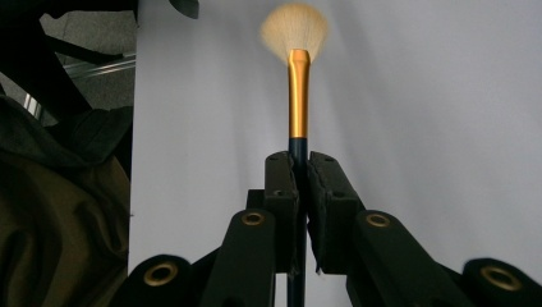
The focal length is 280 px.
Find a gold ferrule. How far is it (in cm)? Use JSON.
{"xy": [298, 58], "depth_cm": 8.7}
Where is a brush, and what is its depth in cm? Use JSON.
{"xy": [294, 26], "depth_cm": 8.7}
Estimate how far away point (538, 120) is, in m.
0.19
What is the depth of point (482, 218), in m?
0.17
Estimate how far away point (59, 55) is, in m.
1.15
